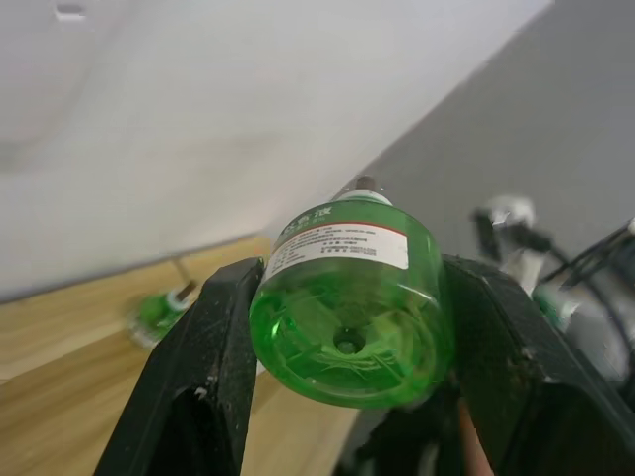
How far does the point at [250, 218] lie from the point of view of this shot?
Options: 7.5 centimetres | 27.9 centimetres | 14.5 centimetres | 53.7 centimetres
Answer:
53.7 centimetres
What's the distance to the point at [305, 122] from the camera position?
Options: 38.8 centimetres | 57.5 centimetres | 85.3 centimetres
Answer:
38.8 centimetres
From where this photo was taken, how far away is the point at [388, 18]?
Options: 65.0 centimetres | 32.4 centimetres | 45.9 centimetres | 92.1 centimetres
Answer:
32.4 centimetres
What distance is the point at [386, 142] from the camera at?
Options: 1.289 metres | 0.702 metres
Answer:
0.702 metres
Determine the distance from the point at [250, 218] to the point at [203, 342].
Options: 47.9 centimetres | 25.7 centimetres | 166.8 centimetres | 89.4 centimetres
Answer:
47.9 centimetres
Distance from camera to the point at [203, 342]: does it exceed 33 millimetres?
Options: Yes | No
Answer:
Yes
